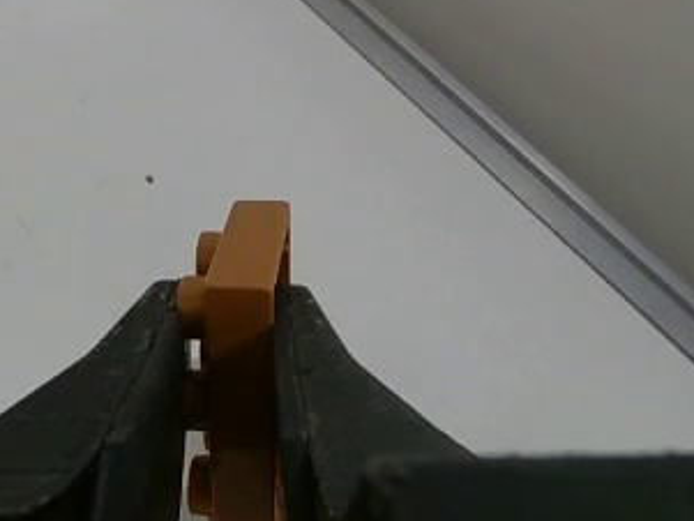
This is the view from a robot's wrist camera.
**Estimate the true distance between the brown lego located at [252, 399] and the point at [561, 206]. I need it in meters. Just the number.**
0.397

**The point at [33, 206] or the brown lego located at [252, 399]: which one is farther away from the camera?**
point at [33, 206]

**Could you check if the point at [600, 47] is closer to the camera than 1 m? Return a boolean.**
True

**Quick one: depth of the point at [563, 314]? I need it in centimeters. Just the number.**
43.1

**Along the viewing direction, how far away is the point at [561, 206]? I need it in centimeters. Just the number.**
50.4

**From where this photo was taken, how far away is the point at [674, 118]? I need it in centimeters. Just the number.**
48.7

